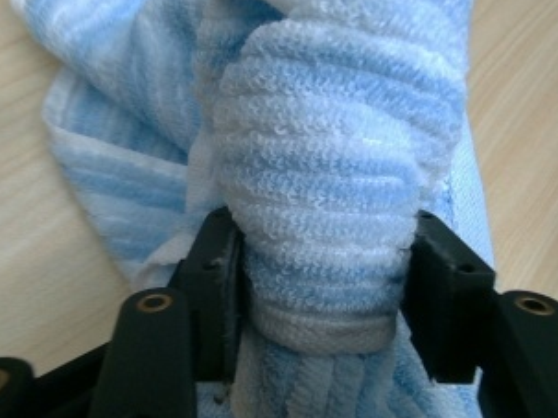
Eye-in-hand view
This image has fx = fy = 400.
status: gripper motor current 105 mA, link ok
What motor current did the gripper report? 105 mA
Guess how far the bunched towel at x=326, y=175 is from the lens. 0.074 m.
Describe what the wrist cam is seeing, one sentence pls A bunched-up light blue striped towel sits between two black gripper fingers, over a pale wood-look surface.
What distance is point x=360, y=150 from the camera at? 0.073 m.
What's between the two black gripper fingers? a fold of blue towel
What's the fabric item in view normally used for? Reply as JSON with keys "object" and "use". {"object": "towel", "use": "drying or wiping things"}
